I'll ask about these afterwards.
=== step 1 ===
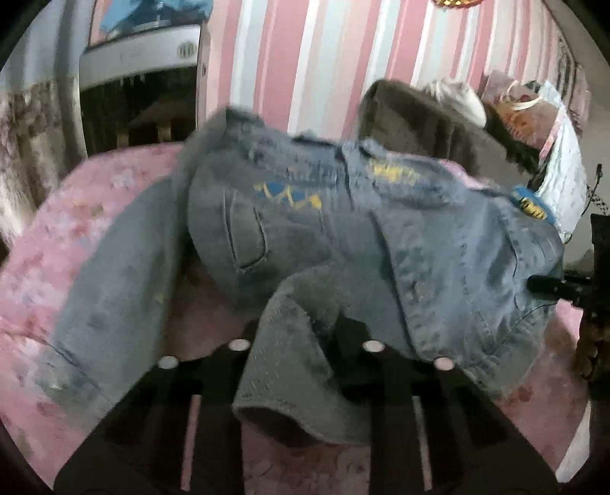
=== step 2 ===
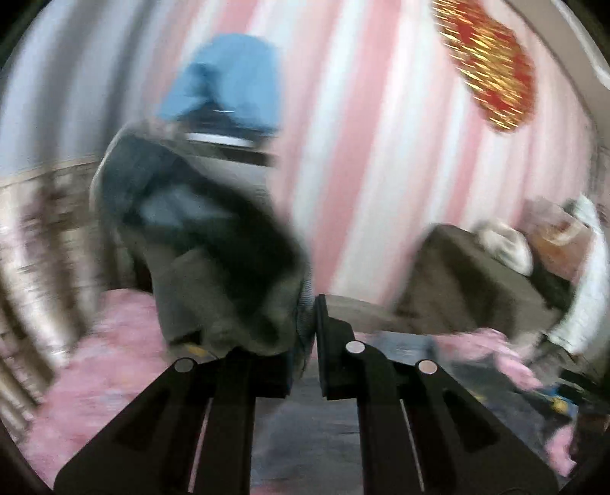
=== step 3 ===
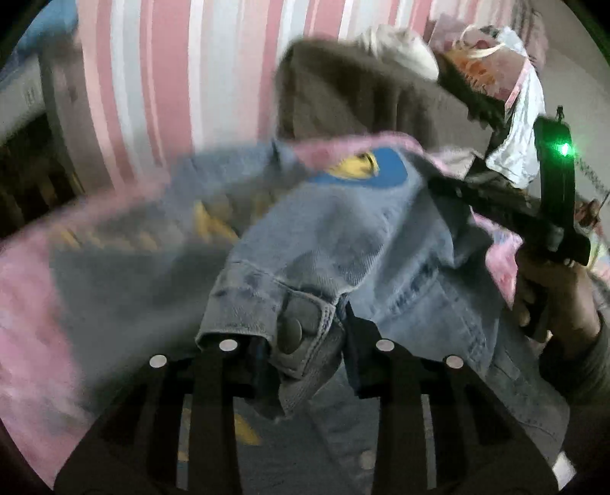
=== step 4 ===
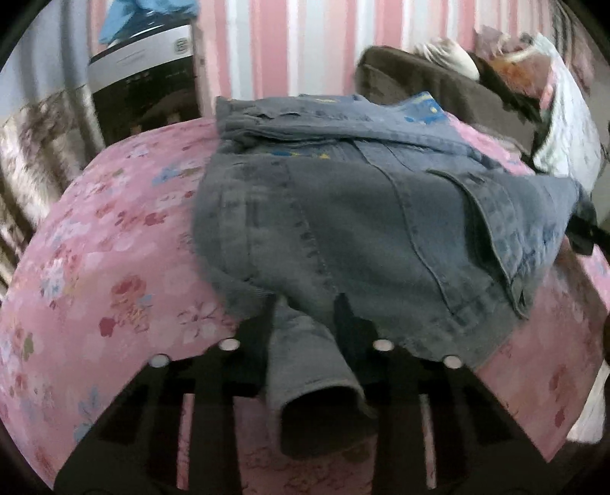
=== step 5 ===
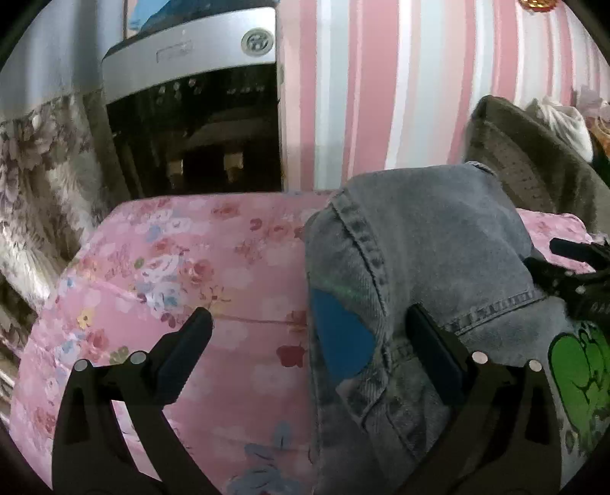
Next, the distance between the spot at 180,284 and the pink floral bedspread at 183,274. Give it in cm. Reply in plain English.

That's roughly 1.2 cm.

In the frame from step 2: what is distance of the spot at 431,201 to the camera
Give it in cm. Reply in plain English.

84.2 cm.

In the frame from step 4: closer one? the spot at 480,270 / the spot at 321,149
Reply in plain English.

The spot at 480,270.

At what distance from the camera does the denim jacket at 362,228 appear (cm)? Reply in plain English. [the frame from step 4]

Roughly 15.7 cm.

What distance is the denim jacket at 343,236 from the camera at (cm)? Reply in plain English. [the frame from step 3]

It's roughly 12.2 cm from the lens.

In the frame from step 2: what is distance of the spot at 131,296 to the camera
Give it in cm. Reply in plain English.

Around 37.1 cm.

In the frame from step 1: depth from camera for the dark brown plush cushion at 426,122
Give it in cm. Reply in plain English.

That's 59.8 cm.

